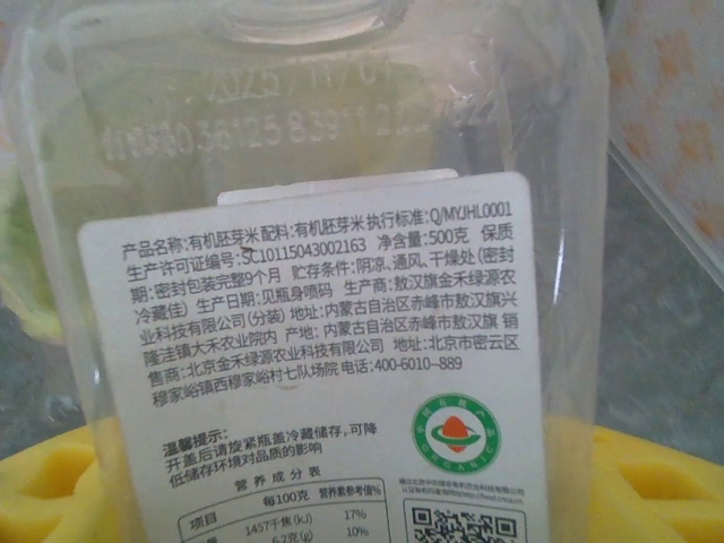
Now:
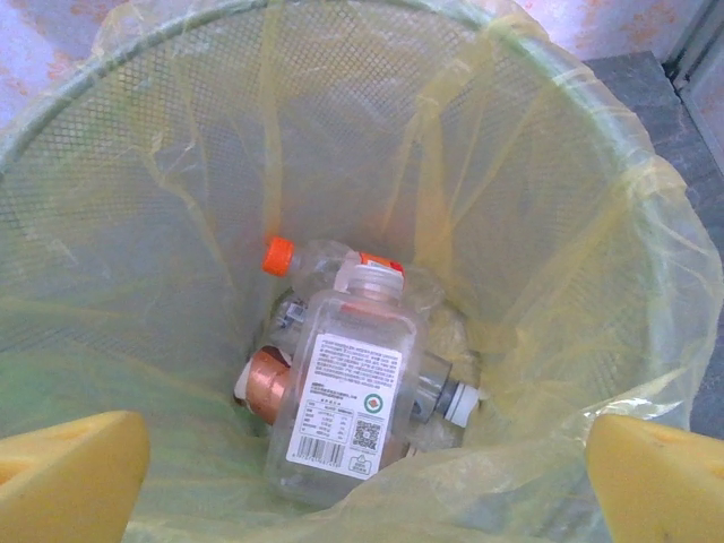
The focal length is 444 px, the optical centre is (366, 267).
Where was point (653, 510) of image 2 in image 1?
on the gripper
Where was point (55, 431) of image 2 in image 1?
on the gripper
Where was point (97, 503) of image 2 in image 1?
on the gripper
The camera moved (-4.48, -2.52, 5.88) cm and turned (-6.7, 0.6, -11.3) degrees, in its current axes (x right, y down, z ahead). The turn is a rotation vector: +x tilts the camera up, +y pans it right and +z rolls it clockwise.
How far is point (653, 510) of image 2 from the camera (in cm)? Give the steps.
Same point in image 1: it moves with the camera, so can't triangulate
Depth by eye ≈ 7.4 cm
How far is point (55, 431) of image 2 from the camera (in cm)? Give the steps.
Same point in image 1: it moves with the camera, so can't triangulate
Depth by eye ≈ 8.0 cm
